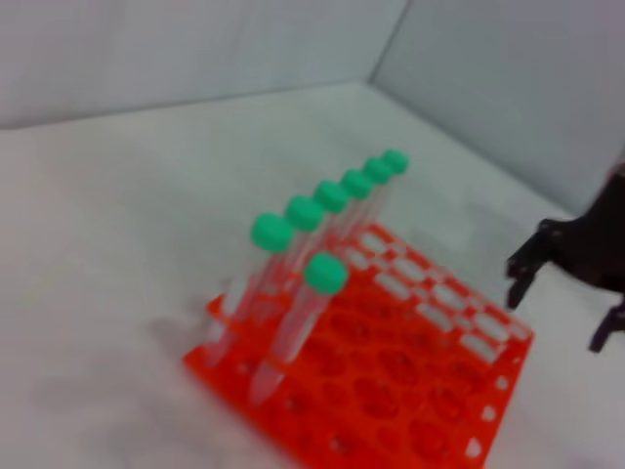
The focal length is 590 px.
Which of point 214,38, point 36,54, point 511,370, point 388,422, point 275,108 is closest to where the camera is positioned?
point 388,422

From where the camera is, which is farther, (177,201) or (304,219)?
(177,201)

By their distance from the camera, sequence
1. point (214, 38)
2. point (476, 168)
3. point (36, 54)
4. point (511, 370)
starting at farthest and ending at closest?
point (476, 168), point (214, 38), point (36, 54), point (511, 370)

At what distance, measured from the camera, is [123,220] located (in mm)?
446

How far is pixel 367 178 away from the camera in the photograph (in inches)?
15.40

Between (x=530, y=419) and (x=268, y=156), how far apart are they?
1.131ft

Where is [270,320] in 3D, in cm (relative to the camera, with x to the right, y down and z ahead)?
(-2.1, 5.0, 35.3)

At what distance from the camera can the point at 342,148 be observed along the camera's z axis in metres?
0.71

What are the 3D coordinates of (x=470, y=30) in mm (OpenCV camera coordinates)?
(234, -294, 856)

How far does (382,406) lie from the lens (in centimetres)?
33.6

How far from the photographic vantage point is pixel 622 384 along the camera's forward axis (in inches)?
22.29

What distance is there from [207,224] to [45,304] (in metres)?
0.16

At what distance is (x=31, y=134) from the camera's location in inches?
18.89

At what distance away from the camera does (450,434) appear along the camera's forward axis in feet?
1.12

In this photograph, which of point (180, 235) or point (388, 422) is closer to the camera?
point (388, 422)

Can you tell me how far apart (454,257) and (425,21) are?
433mm

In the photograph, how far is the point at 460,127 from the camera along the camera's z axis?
0.91 meters

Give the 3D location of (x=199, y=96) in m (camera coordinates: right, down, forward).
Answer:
(-0.115, -0.152, 0.643)

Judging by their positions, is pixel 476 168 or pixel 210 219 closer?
pixel 210 219

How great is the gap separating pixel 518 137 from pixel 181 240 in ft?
1.94

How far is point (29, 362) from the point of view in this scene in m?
0.33

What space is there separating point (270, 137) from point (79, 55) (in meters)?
0.22

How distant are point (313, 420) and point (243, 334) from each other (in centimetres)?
6.5
